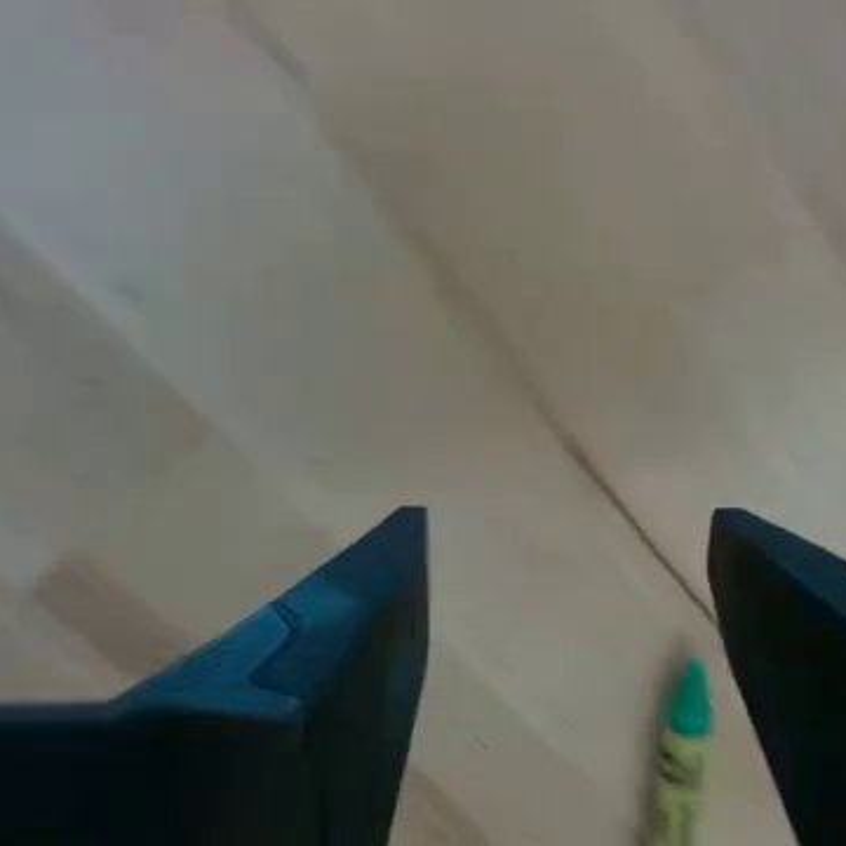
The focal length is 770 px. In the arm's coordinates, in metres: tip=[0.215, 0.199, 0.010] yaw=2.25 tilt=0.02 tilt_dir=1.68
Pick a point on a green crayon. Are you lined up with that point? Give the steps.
Green crayon: at (675, 750)
Going straight down, the gripper lands at: (583, 493)
Error right in the picture ~ 0.019 m
Error up in the picture ~ -0.054 m
Picture right, in the arm's axes = (cos(yaw), sin(yaw)) = (cos(2.25), sin(2.25)) = (-0.628, 0.778)
Picture up, in the arm's axes = (-sin(yaw), cos(yaw)) = (-0.778, -0.628)
Move = error right * picture right + error up * picture up = 0.019 * (-0.628, 0.778) + (-0.054) * (-0.778, -0.628) = (0.030, 0.049) m
Target = tip + move = (0.215, 0.199) + (0.030, 0.049) = (0.245, 0.248) m
Distance to move = sqrt(0.030**2 + 0.049**2) = 0.057 m
Lined up (within 0.02 m)? 0.057 >= 0.02, so no
